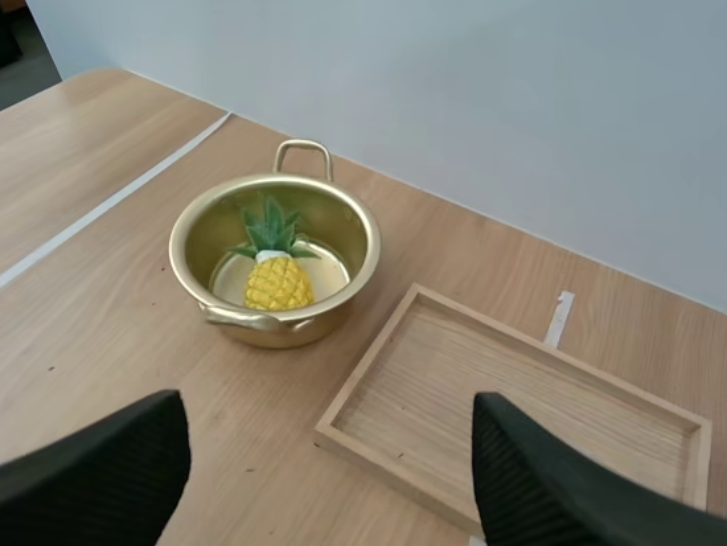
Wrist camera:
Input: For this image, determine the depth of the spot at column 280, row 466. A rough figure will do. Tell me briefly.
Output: The distance between the lens and the spot at column 280, row 466 is 14 inches.
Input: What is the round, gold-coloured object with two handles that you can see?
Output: Pot
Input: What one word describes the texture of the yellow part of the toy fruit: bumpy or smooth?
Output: Bumpy
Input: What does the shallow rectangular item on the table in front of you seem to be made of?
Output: It seems to be made of light-coloured wood.
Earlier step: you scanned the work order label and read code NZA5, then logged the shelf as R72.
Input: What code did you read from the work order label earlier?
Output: The code you read from the work order label was NZA5.
